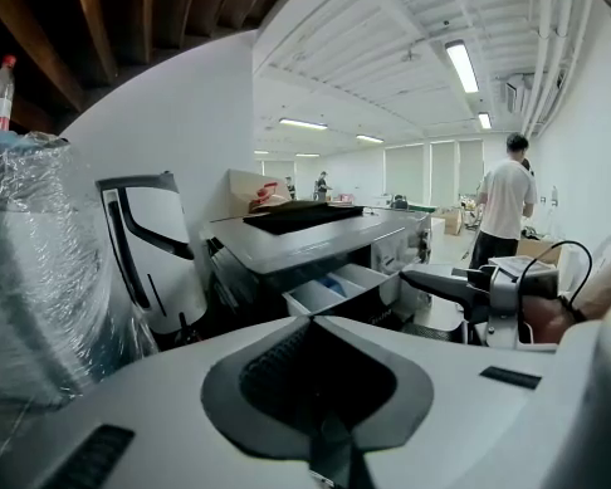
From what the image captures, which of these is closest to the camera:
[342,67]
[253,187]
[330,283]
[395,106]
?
[330,283]

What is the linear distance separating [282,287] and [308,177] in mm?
5369

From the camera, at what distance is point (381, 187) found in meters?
4.515

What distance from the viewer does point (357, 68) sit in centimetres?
191.1

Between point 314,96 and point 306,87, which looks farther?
point 314,96

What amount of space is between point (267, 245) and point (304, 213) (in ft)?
1.151

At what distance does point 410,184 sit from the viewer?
4.418m

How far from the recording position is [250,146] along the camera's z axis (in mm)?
1522

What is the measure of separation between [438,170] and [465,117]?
59.35 inches

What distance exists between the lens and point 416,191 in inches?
172.11

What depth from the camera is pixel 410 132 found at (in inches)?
158.69

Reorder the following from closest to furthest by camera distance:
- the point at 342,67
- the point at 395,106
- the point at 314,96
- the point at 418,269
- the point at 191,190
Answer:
the point at 418,269 → the point at 191,190 → the point at 342,67 → the point at 314,96 → the point at 395,106

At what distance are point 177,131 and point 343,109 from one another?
3.293 m

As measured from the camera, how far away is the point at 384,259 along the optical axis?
0.362 m

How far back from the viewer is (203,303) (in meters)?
1.063

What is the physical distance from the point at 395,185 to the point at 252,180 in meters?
4.311

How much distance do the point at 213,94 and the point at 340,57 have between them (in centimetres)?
169.8

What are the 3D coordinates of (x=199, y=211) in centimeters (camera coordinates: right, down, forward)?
(-83.3, -24.5, 137.2)

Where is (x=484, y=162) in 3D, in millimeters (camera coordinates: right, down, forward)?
(4483, -1955, 3392)

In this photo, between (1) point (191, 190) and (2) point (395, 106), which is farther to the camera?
(2) point (395, 106)

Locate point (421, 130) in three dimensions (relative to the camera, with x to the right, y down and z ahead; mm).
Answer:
(3044, -2951, 3959)

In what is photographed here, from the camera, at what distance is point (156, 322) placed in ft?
2.658

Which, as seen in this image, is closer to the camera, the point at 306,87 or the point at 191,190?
the point at 191,190
